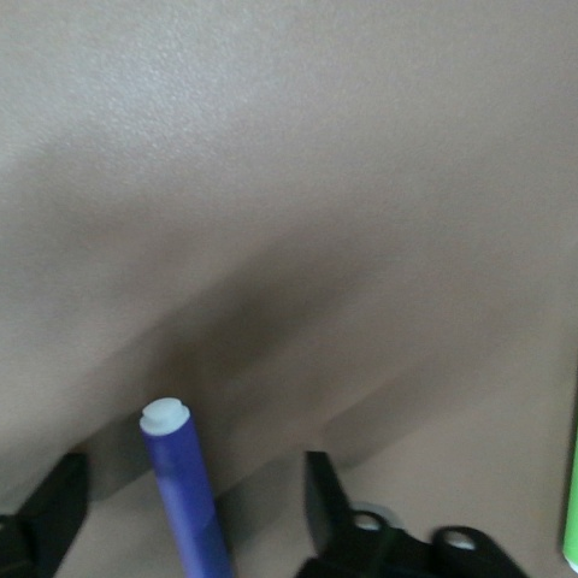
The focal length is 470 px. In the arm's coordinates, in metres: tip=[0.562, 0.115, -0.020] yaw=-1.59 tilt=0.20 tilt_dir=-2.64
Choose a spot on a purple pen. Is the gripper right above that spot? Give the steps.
Purple pen: at (187, 494)
Spot straight below the gripper: (196, 470)
Gap right in the image: about -0.003 m
Gap up in the image: about 0.009 m (measured in the arm's xy plane; from this camera angle, the point appears below the landing spot)
Image right, in the arm's axes = (cos(yaw), sin(yaw)) = (cos(-1.59), sin(-1.59)) = (-0.019, -1.000)
Image up, in the arm's axes = (-sin(yaw), cos(yaw)) = (1.000, -0.019)
Move = gap right * image right + gap up * image up = -0.003 * (-0.019, -1.000) + 0.009 * (1.000, -0.019) = (0.009, 0.003) m
Target = tip + move = (0.562, 0.115) + (0.009, 0.003) = (0.571, 0.118) m
Distance to move = sqrt(0.009^2 + 0.003^2) = 0.009 m
Lined up (within 0.02 m)? 0.009 < 0.02, so yes
